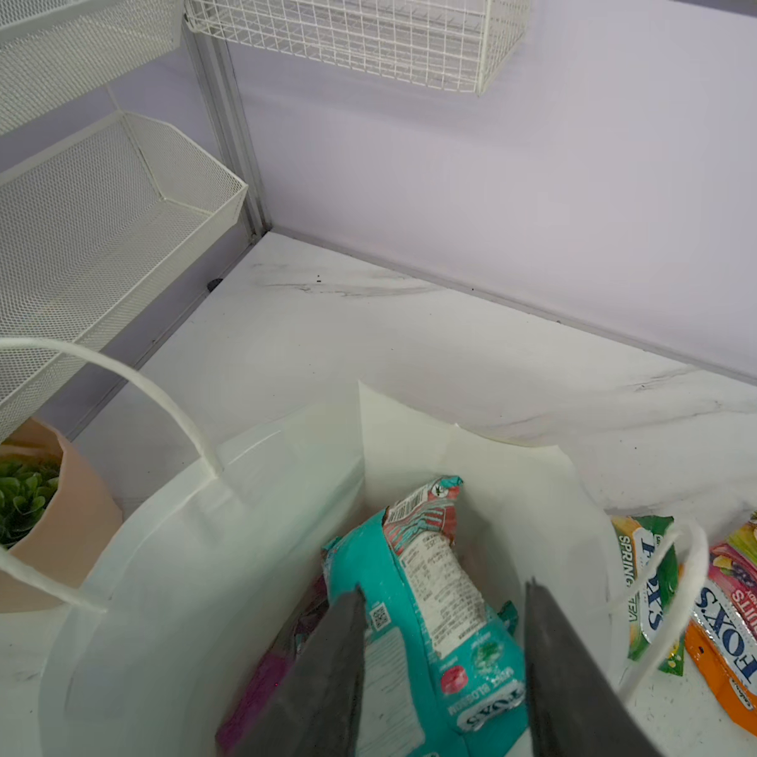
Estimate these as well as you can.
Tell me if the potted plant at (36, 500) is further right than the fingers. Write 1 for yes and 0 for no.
0
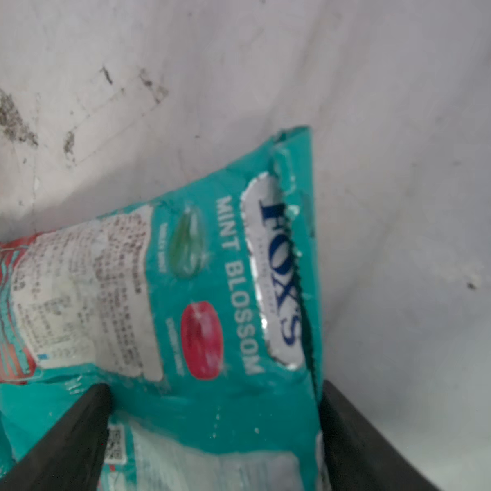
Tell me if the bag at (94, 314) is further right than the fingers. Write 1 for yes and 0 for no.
0
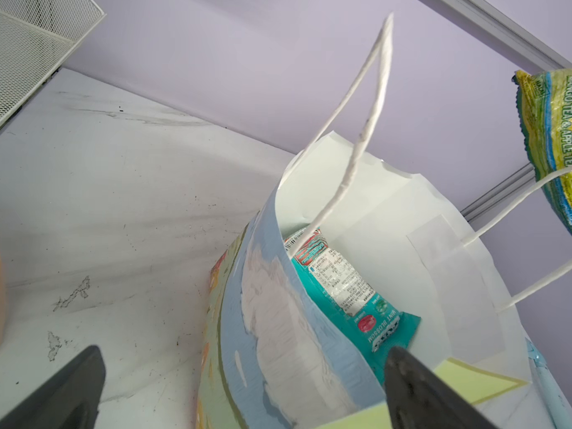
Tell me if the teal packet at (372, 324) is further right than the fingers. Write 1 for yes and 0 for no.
1
